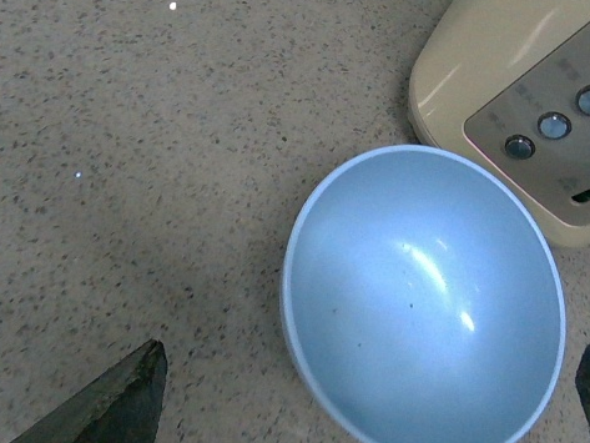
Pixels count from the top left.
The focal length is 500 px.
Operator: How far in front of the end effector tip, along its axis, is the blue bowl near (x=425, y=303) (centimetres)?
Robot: 14.0 centimetres
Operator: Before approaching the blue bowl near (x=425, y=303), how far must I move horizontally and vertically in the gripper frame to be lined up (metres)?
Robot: 0.045 metres right, 0.080 metres down
